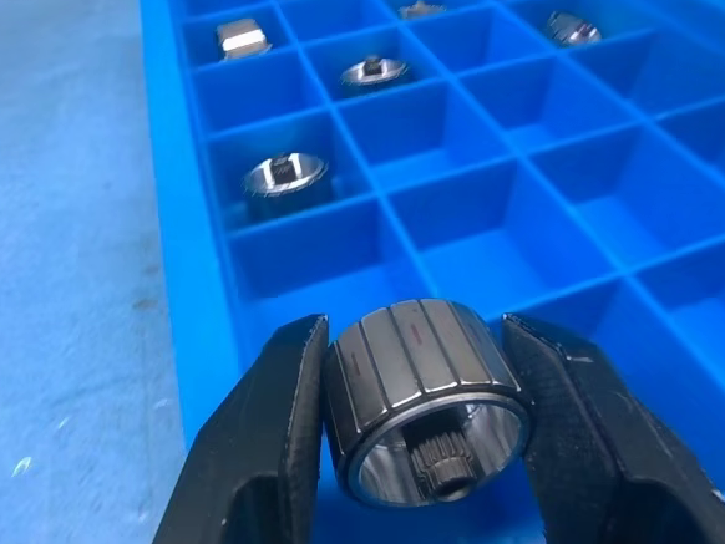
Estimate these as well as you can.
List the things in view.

Two dark gripper fingers, a held metal cylinder, a blue divided tray, several other metal parts and a scuffed bluish surface.

The blue tray located at 178,248 is further than the metal roller located at 426,398 by how much (inches)?

1.8 inches

i need the depth for the point at 531,106
I need it in inches.

8.5 inches

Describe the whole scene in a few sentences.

Two dark gripper fingers hold a shiny, hollow metal cylinder with a ribbed part inside it. Below and beyond it is a bright blue tray divided into square compartments, most of them empty, with a few metal parts sitting in some of them. The tray rests on a scuffed, bluish surface.

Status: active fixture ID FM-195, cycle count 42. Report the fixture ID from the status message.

FM-195

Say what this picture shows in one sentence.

A gripper is holding a shiny metal cylindrical part over a blue compartment tray that holds several other metal parts.

